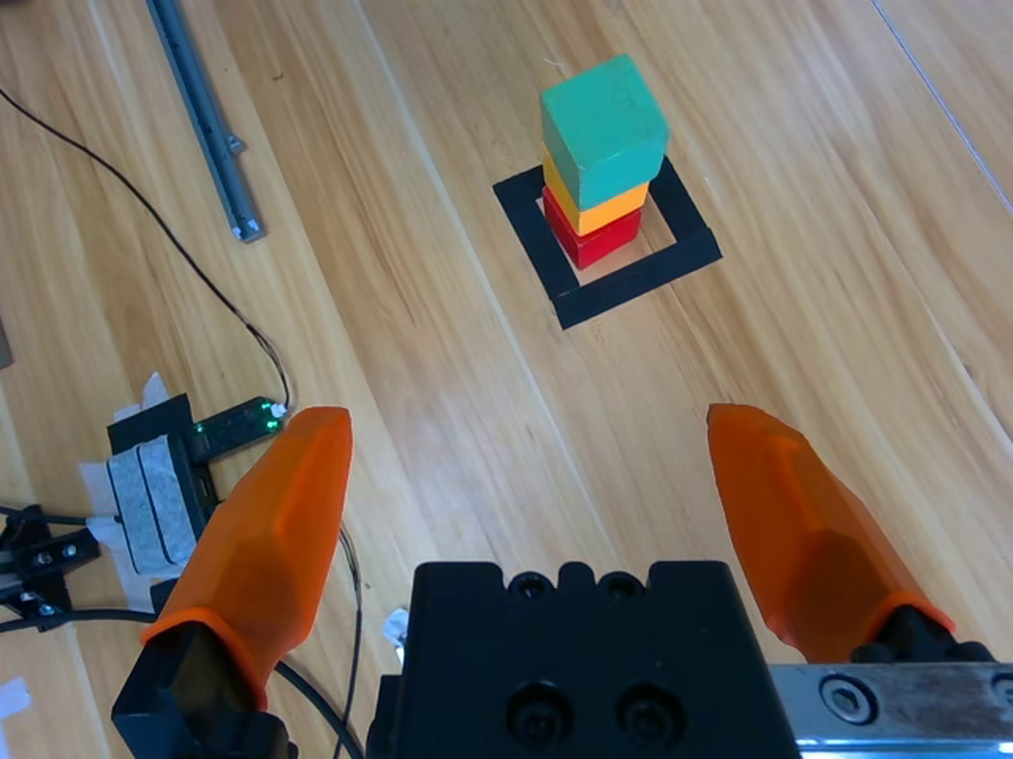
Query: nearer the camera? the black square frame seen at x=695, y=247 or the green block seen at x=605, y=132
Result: That's the green block.
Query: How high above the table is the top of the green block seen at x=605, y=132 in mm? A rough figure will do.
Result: Its top is 120 mm up.
